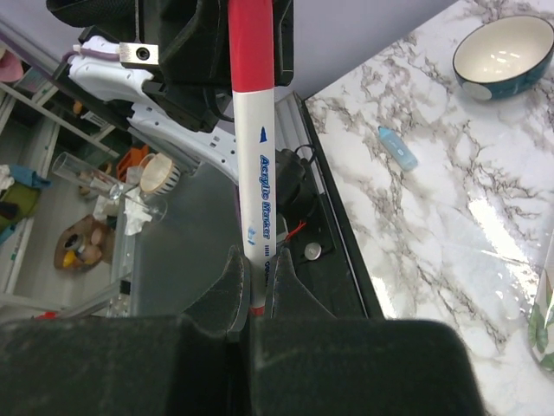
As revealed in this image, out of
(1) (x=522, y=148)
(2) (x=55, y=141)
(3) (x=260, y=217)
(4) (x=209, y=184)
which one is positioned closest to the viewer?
(3) (x=260, y=217)

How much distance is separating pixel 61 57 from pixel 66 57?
21.3 centimetres

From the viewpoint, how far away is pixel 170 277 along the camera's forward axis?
719 millimetres

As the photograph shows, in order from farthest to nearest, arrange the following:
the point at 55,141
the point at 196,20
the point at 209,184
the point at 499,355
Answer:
the point at 55,141
the point at 209,184
the point at 499,355
the point at 196,20

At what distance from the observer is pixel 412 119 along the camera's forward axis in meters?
0.552

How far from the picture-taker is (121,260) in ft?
2.762

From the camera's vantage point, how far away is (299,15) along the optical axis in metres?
0.611

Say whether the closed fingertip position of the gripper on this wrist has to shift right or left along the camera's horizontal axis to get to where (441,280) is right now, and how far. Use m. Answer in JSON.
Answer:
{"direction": "right", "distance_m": 0.211}

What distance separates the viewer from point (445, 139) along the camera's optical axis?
50.5 centimetres

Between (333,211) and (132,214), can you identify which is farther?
(132,214)

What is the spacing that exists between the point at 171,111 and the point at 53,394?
0.957 feet

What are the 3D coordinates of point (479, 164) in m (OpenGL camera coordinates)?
(0.275, 0.062, -0.462)

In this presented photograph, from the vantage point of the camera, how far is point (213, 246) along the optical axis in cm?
68.4

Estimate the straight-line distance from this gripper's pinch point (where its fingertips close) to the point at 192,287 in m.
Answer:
0.563

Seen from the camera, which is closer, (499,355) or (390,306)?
(499,355)

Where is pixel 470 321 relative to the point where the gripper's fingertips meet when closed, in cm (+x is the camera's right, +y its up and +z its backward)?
(22.9, -11.0, -24.4)

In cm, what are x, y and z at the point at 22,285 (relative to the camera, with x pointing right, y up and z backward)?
(-162.4, -47.7, -211.9)

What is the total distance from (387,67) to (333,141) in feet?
0.567

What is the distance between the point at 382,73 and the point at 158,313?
0.642m

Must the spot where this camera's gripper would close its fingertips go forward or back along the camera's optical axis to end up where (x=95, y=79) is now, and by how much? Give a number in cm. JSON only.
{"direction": "forward", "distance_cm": 23.0}

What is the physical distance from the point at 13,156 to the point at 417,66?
8.556 feet

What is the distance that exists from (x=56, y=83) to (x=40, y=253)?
7.758ft

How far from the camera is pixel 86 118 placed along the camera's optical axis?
86.15 inches

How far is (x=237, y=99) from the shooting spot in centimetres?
10.1

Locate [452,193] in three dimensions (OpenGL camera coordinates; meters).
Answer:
(0.239, 0.022, -0.466)

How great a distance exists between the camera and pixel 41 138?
2.298 m

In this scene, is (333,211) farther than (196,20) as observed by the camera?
Yes
